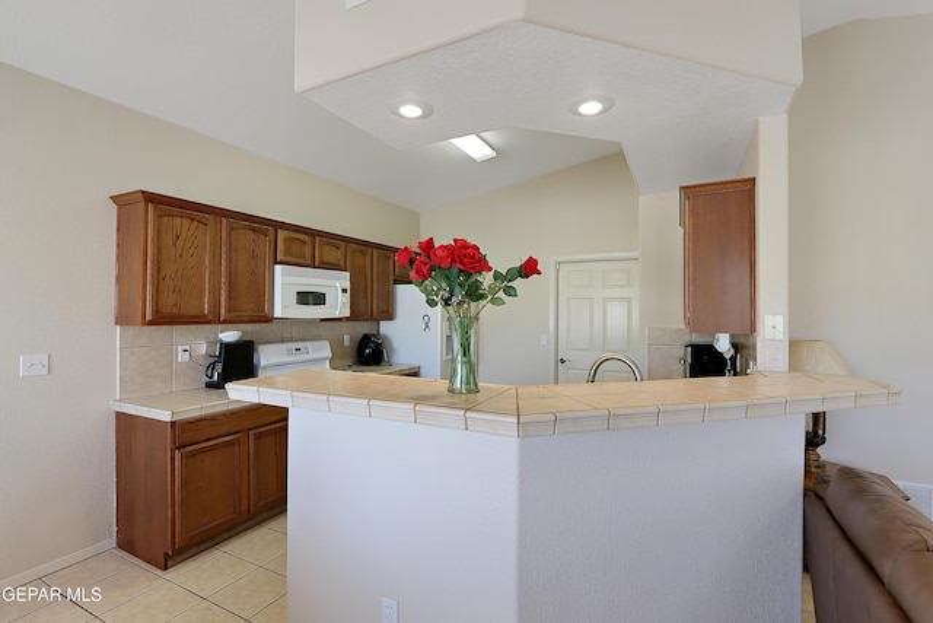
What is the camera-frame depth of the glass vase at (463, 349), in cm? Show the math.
Edges: (463, 315), (463, 394)
True size parallel to the image plane ≈ 24.7 cm
Size in pixels = 394 - 315 = 79 px
Focal length ≈ 430 px
Depth = focal length × true size / size in pixels = 430 × 24.7 / 79 = 134.4 cm
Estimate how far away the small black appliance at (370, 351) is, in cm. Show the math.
Edges: (370, 333), (370, 366)
True size parallel to the image plane ≈ 32.6 cm
Size in pixels = 366 - 333 = 33 px
Depth = focal length × true size / size in pixels = 430 × 32.6 / 33 = 424.8 cm
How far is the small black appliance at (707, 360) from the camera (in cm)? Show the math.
Edges: (682, 360), (737, 358)
True size parallel to the image plane ≈ 36.8 cm
Size in pixels = √((737 - 682)² + (360 - 358)²) = 55 px
Depth = focal length × true size / size in pixels = 430 × 36.8 / 55 = 287.7 cm
